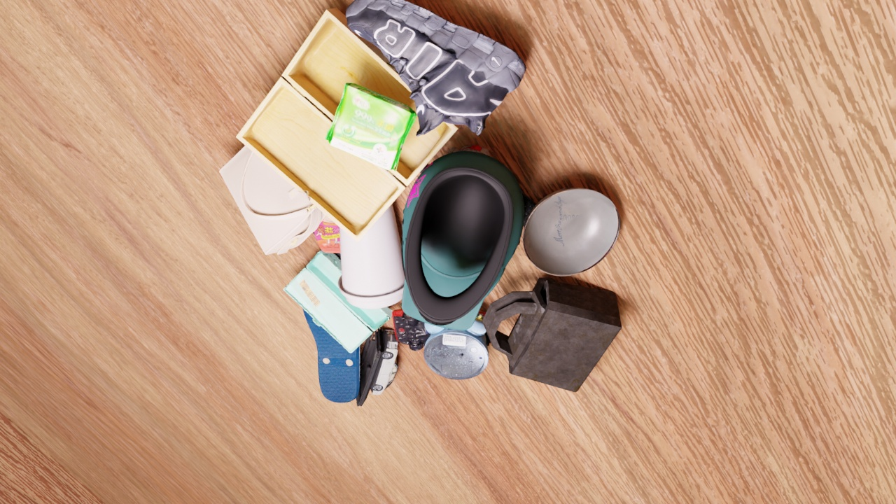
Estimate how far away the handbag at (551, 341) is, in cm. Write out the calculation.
Endpoints: (483, 322), (621, 322)
True size ≈ 23.6 cm
Size in the image = 621 - 483 = 138 px
Focal length ≈ 640 px
Depth = focal length × true size / size in the image = 640 × 23.6 / 138 = 109.4 cm
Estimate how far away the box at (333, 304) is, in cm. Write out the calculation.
Endpoints: (302, 268), (370, 335)
True size ≈ 18.4 cm
Size in the image = √((370 - 302)² + (335 - 268)²) = 95 px
Depth = focal length × true size / size in the image = 640 × 18.4 / 95 = 124.0 cm
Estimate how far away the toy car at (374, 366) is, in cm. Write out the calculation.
Endpoints: (392, 329), (358, 405)
True size ≈ 17.3 cm
Size in the image = √((392 - 358)² + (405 - 329)²) = 83 px
Depth = focal length × true size / size in the image = 640 × 17.3 / 83 = 133.4 cm
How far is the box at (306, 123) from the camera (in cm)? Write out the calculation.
Endpoints: (285, 69), (414, 181)
True size ≈ 25.7 cm
Size in the image = √((414 - 285)² + (181 - 69)²) = 171 px
Depth = focal length × true size / size in the image = 640 × 25.7 / 171 = 96.2 cm
